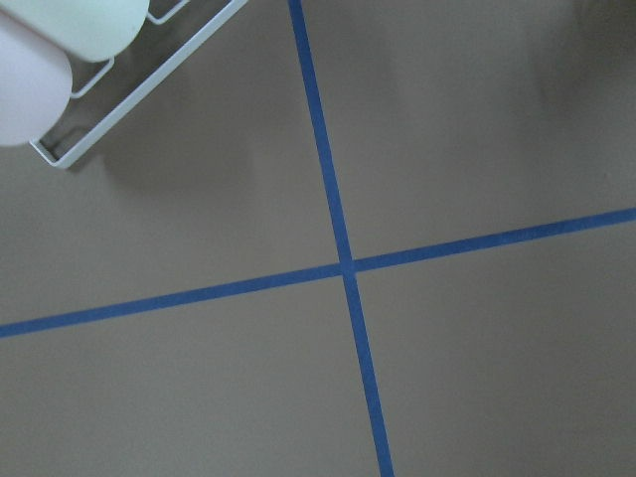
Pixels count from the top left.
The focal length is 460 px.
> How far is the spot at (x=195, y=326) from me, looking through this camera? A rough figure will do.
36 cm
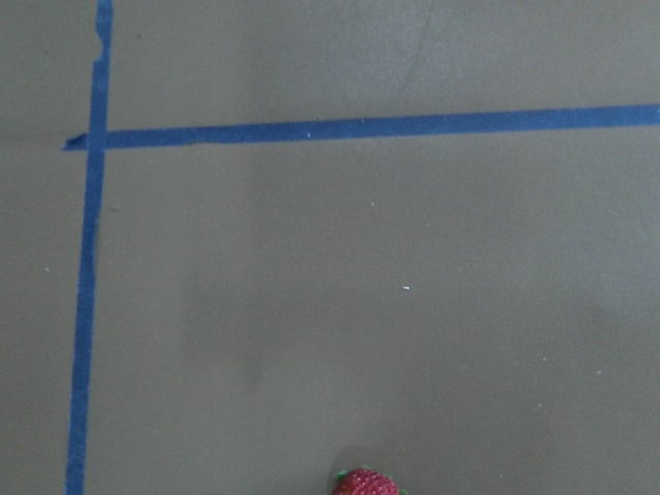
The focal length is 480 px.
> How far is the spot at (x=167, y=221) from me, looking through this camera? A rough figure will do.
24 cm
